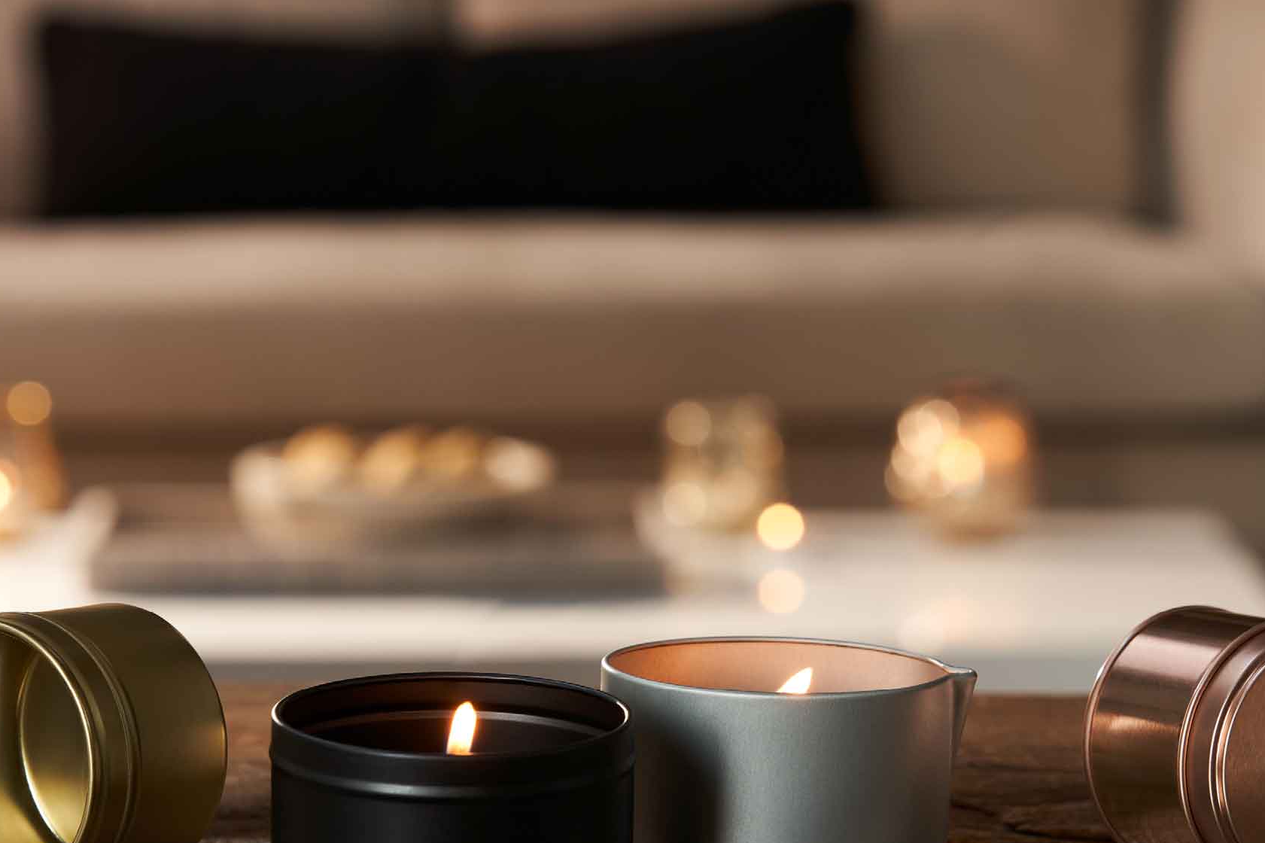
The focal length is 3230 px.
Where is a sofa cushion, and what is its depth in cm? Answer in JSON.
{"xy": [448, 321], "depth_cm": 244.0}
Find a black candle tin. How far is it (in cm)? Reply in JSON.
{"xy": [452, 832], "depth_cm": 73.5}
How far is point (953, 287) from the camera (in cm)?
244.5
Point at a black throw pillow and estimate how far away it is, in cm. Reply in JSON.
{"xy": [454, 121], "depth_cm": 281.1}
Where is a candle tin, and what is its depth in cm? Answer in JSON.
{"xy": [788, 776], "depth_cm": 78.3}
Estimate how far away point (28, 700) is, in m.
0.831
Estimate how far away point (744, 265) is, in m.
2.473
